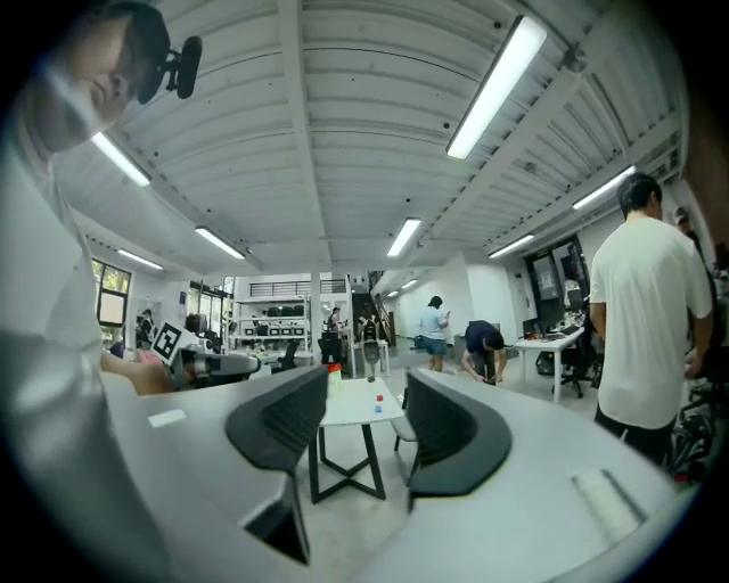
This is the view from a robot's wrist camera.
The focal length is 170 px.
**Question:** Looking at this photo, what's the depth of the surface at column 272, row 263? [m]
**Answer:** The camera is 4.34m from the surface at column 272, row 263.

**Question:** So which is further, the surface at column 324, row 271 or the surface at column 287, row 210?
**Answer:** The surface at column 324, row 271, it's more distant.

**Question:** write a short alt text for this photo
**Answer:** a fisheye view from a gripper in a bright workshop with several people around and a small white table ahead.

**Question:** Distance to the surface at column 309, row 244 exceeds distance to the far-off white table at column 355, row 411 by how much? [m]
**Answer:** That's about 2.67m.

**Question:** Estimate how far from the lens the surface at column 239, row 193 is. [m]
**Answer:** 1.82m, roughly.

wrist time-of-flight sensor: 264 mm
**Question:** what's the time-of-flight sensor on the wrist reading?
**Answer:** 264 mm

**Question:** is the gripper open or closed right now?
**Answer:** it's open, with a clear gap between the two dark fingers.

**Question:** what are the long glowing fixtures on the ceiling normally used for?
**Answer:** lighting the room

